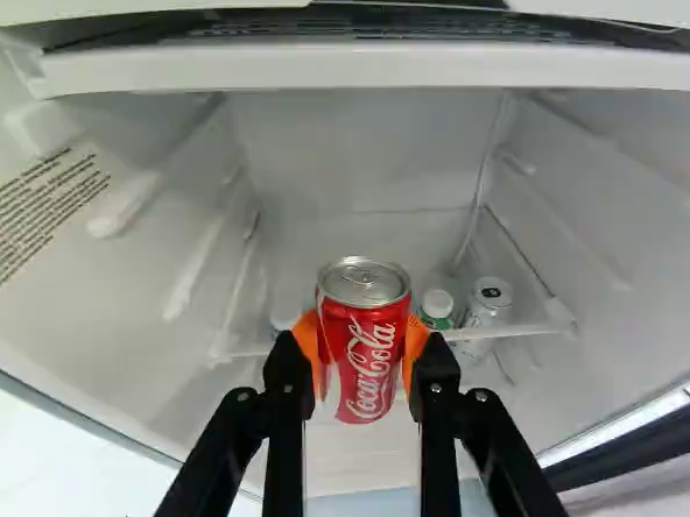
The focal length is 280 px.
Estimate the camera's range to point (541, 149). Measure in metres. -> 0.328
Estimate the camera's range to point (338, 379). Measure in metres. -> 0.171
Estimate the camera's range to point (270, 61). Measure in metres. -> 0.128
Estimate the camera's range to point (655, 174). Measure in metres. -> 0.200
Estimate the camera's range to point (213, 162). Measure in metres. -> 0.328
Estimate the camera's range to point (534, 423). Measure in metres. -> 0.354
